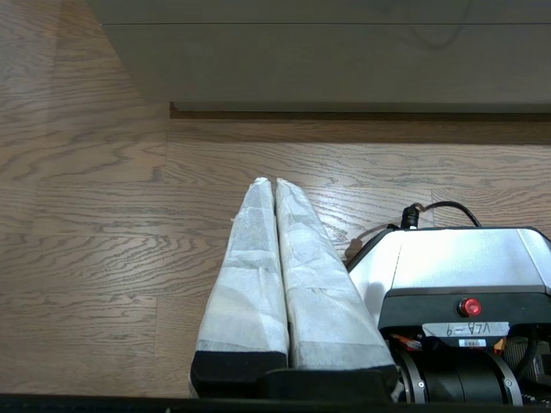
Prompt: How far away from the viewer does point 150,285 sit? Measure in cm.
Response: 81.4 centimeters.

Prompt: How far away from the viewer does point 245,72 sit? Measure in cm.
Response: 72.2 centimeters.

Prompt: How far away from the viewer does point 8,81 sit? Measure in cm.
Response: 89.8 centimeters.

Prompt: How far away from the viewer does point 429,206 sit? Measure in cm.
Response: 90.4 centimeters.

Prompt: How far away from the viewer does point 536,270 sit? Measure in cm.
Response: 62.9 centimeters.

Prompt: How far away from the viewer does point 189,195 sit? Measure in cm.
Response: 86.2 centimeters.

